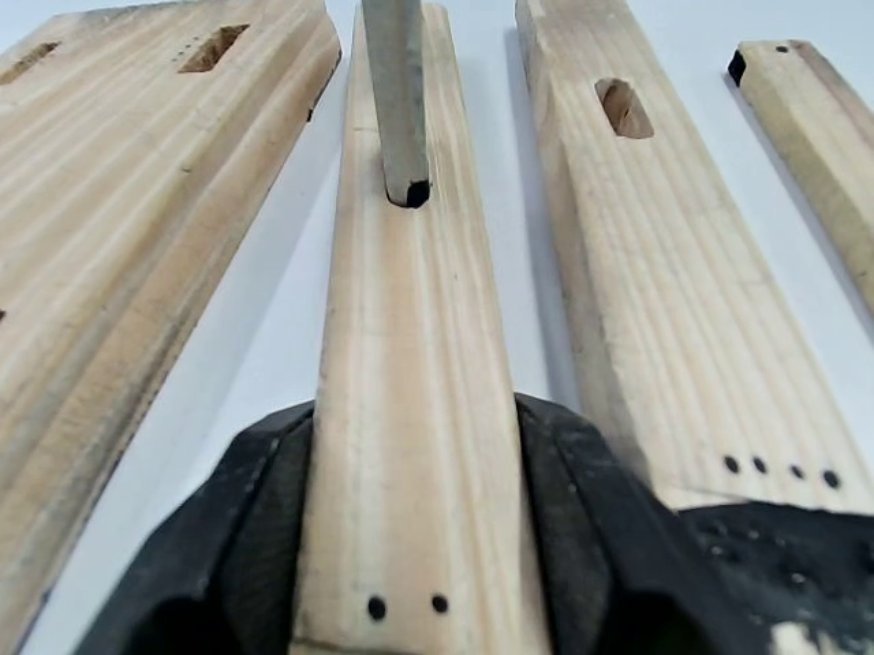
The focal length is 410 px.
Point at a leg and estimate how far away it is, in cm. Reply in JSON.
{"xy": [409, 408], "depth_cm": 8.7}
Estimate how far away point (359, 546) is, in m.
0.074
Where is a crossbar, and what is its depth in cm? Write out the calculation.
Pixel: (395, 97)
Opposite edges: (376, 105), (423, 100)
Apparent size = sqrt((423 - 376)**2 + (105 - 100)**2) = 47 px
True size ~ 1.1 cm
Distance = focal length * true size / apparent size = 410 * 1.1 / 47 = 9.6 cm
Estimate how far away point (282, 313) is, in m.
0.128
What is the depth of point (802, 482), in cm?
7.6
